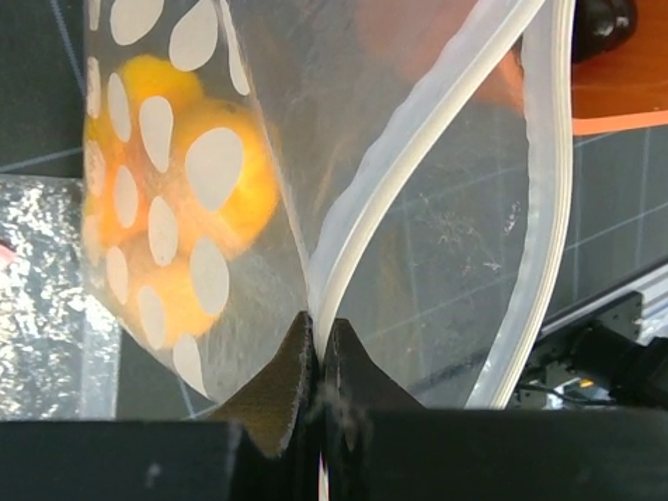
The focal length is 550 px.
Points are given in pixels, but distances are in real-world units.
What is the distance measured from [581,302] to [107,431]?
0.651 m

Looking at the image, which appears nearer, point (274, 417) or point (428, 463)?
point (428, 463)

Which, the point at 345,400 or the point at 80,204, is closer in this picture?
the point at 345,400

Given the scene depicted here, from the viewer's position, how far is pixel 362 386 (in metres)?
0.093

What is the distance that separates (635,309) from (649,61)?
0.339 meters

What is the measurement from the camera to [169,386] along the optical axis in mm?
406

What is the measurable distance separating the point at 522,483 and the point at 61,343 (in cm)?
38.1

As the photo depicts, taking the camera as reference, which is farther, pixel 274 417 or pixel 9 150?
pixel 9 150

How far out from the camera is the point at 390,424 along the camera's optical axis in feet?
0.112

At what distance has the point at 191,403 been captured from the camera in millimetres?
420

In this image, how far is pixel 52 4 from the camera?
304mm

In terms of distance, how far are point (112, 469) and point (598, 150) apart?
1.962 feet

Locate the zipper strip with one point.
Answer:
(403, 146)

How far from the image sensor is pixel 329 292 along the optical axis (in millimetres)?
120

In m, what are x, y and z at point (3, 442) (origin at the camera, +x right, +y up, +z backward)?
(-0.020, -0.012, -0.033)

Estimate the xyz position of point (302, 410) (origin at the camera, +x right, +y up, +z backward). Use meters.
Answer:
(-0.005, -0.024, -0.083)

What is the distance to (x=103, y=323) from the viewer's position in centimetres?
36.7

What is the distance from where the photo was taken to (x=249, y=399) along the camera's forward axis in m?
0.088
